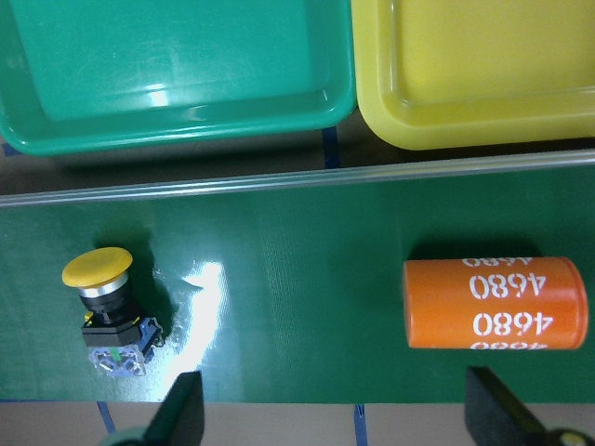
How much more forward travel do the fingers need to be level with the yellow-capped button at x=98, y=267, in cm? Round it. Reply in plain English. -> 9 cm.
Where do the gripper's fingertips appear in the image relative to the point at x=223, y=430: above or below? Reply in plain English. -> The gripper's fingertips appear above the point at x=223, y=430 in the image.
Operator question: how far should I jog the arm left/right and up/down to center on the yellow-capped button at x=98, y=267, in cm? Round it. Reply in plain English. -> Adjust 13 cm to the left and 2 cm up.
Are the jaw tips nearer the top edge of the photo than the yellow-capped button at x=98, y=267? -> No.
